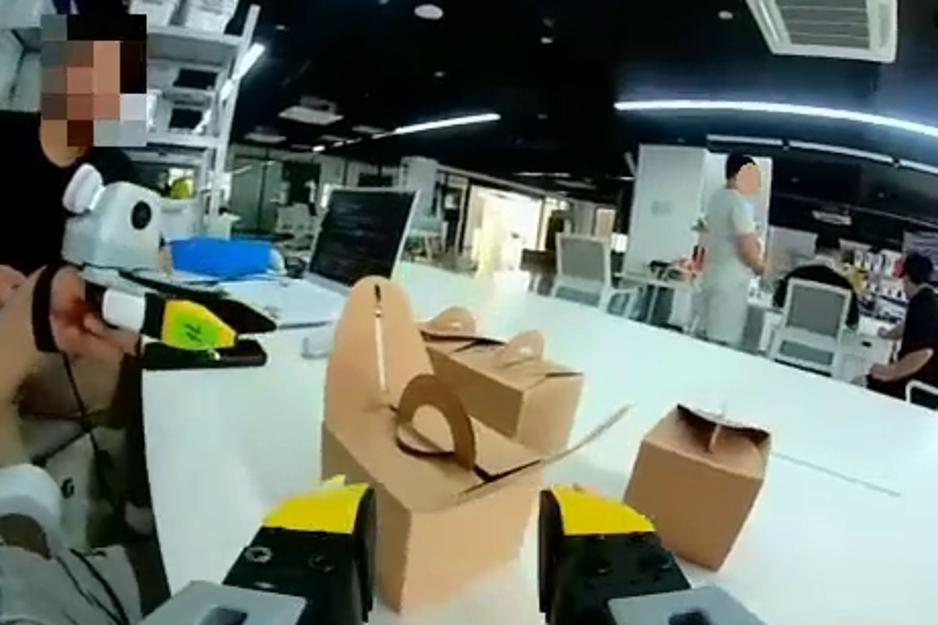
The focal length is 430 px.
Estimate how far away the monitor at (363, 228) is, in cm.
94.0
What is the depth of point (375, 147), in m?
5.659
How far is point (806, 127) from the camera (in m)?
2.992
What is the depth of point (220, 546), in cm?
20.2
